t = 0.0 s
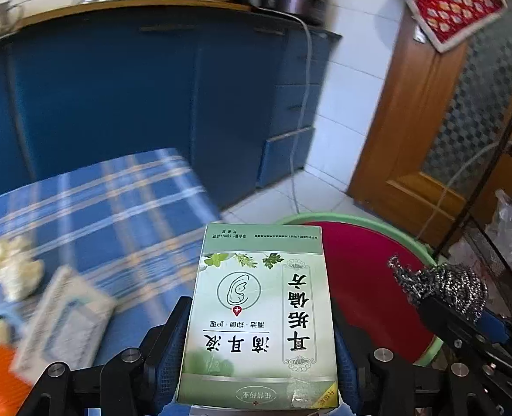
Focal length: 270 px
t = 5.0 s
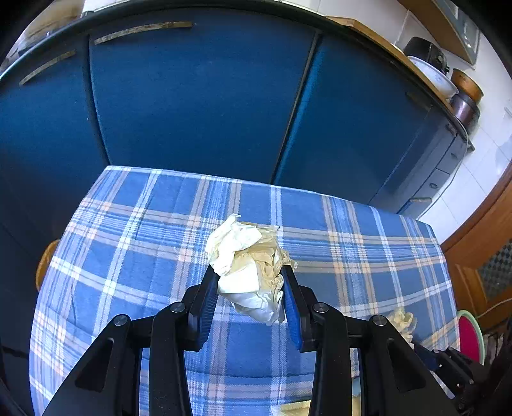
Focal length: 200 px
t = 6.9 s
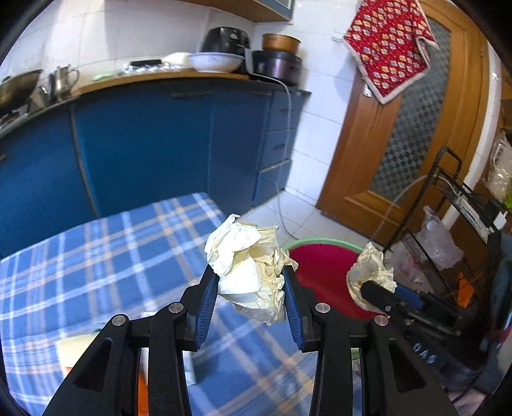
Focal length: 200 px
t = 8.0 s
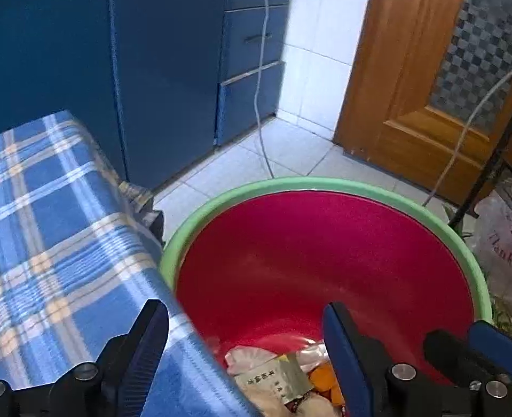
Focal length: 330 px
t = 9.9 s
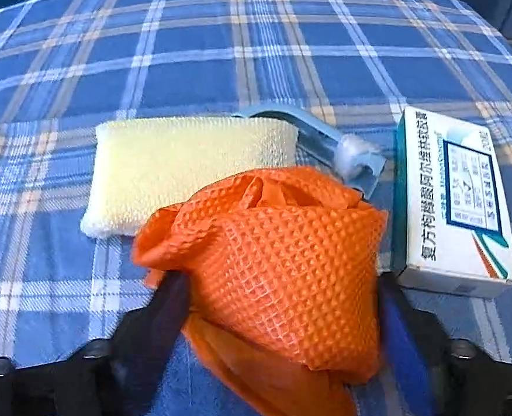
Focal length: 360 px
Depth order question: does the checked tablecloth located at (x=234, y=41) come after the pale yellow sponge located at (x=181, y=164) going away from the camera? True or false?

true

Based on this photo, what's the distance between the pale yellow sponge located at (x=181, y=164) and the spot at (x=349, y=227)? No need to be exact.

3 in

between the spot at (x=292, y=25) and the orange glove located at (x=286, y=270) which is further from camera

The spot at (x=292, y=25) is more distant.

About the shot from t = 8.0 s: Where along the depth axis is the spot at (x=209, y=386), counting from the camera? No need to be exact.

5 in or so.

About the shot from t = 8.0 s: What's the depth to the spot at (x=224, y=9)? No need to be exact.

The spot at (x=224, y=9) sits about 32 in away.

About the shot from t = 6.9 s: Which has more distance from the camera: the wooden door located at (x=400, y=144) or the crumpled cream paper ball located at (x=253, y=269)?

The wooden door sits farther back.

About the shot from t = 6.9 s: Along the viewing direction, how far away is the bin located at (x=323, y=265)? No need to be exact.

Close to 17 in.

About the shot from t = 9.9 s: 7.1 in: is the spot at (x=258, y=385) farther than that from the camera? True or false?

false

